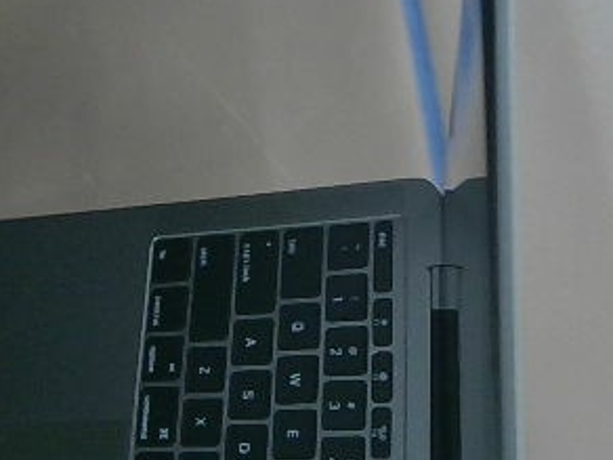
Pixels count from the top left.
Say whether the point at 231,370 is located less than 10 cm from the camera that shot this.
no
What's the range from the camera to the point at 227,299 (centimeters)? Round it.
31
The point at 95,15 — depth (centimeters)? Round it.
48
Can you tell me whether the point at 87,99 or the point at 341,429 is closer to the camera?
point at 341,429
